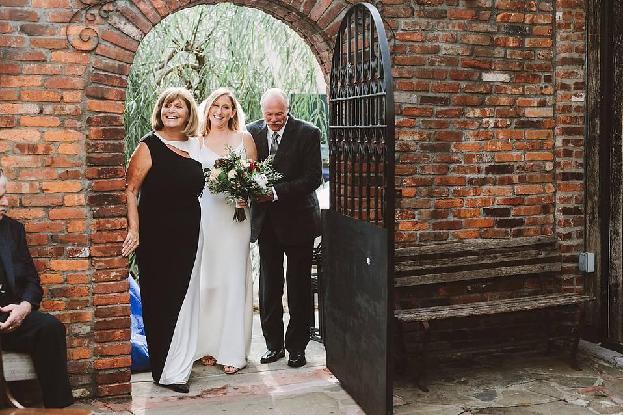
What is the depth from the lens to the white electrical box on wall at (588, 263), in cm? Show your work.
Edges: (587, 251), (587, 272)
Actual size across the line of sight ≈ 16.5 cm
Size in the image = 272 − 251 = 21 px
Focal length ≈ 700 px
Depth = focal length × actual size ÷ size in the image = 700 × 16.5 ÷ 21 = 550.0 cm
